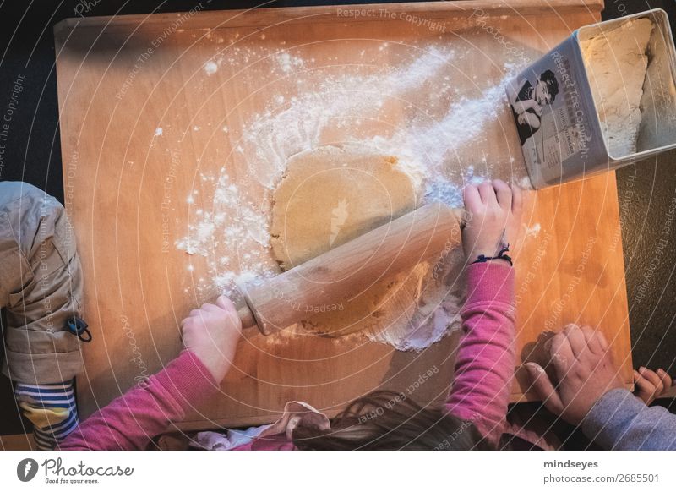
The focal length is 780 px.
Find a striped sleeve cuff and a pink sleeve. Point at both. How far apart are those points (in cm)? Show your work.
Striped sleeve cuff: pixel (49, 411), depth ≈ 80.0 cm
Pink sleeve: pixel (485, 349), depth ≈ 80.4 cm
Gap across the image ≈ 45.2 cm
Depth gap = 80.4 − 80.0 = 0.4 cm
Total distance = √(gap across the image² + depth gap²) = √(45.2² + 0.4²) = 45.2 cm
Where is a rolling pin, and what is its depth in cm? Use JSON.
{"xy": [349, 267], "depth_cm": 78.2}
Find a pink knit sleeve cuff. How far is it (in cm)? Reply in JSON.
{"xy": [188, 380], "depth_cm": 80.2}
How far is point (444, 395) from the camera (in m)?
0.831
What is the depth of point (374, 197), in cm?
83.0
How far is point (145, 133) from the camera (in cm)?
82.7
